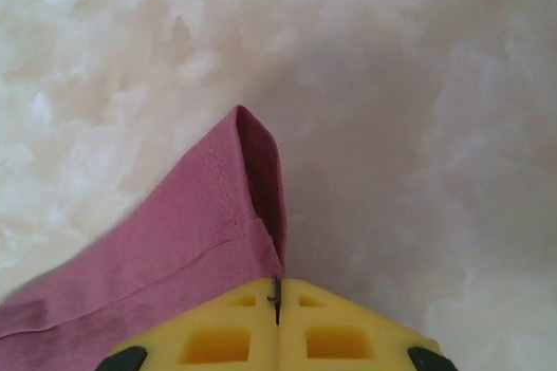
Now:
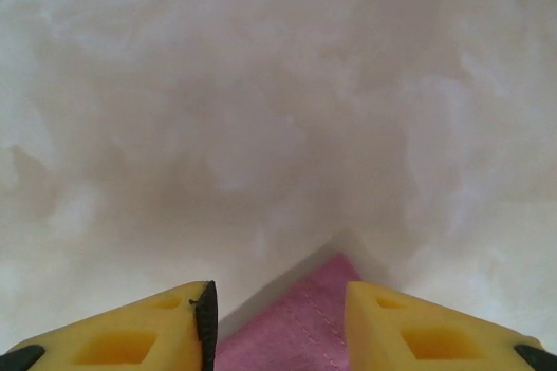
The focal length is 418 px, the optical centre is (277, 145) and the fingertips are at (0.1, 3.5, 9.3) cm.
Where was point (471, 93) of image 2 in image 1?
[505, 70]
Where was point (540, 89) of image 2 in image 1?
out of view
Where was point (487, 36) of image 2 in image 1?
[534, 33]
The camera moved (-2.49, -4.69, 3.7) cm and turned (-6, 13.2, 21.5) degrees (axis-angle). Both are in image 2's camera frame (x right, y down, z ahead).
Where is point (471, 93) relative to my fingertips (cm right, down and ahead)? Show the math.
Match in image 1: (505, 70)
Lens distortion: small
With the camera's turn undone = (505, 70) rotated by (6, -13.2, -21.5) degrees = (352, -25)
Disparity in x = 352 − 471 = -119 px
Pixels from centre = 352 − 277 = 75 px
Depth = (focal length × move right − pixels from centre × move ahead) ÷ disparity = (418 × (-2.49) − 75 × 3.7) ÷ (-119) = (-1040.82 − 277.5) ÷ (-119) = -1318.32 ÷ (-119) = 11.1 cm
Right of the camera = (x − centre x) × depth ÷ focal length = (471 − 277) × 11.1 ÷ 418 = 5.2 cm
Down from the camera = (y − centre y) × depth ÷ focal length = (93 − 145) × 11.1 ÷ 418 = -1.4 cm
Offset = (right, down, depth) − fingertips = (5.2, -1.4, 11.1) − (0.1, 3.5, 9.3) = (5.1, -4.9, 1.8) cm
Between the fingers? no
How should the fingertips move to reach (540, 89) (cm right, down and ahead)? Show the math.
Match in image 1: out of view, so can't triangulate
Estimated depth ≈ 10.9 cm
Right of the camera = (x − centre x) × depth ÷ focal length = (540 − 277) × 10.9 ÷ 418 = 6.9 cm
Down from the camera = (y − centre y) × depth ÷ focal length = (89 − 145) × 10.9 ÷ 418 = -1.5 cm
Offset = (right, down, depth) − fingertips = (6.9, -1.5, 10.9) − (0.1, 3.5, 9.3) = (6.8, -5.0, 1.6) cm
Between the fingers? no
